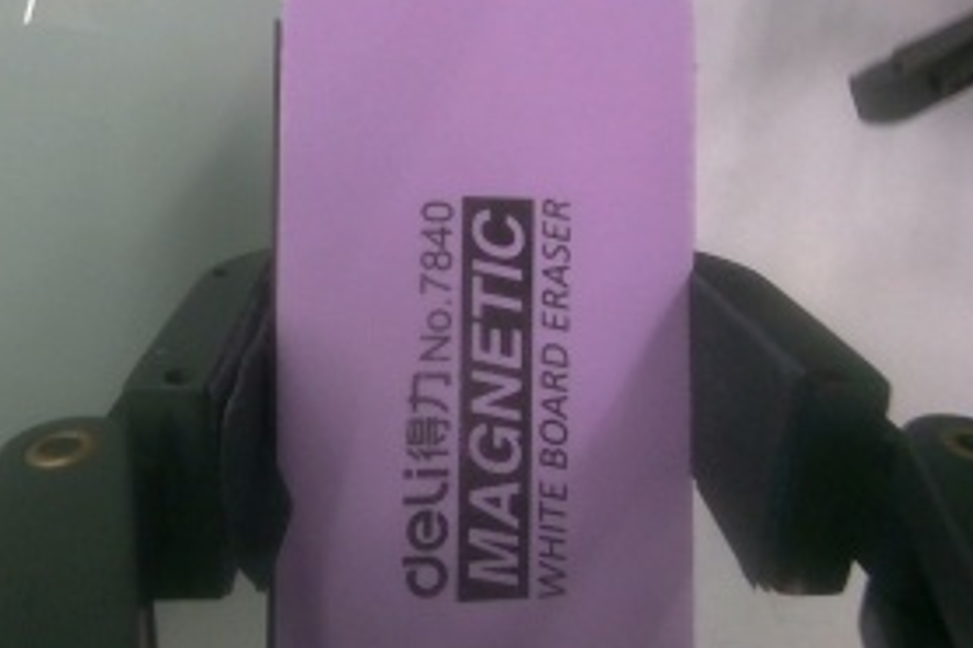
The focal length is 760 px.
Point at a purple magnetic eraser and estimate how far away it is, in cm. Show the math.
Location: (484, 218)
Opposite edges: (278, 302), (684, 302)
Size in the image = 684 - 278 = 406 px
Actual size ~ 4.4 cm
Distance = focal length * actual size / size in the image = 760 * 4.4 / 406 = 8.2 cm
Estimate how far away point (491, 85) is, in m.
0.083
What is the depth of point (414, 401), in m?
0.078
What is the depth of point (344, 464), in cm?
7.8
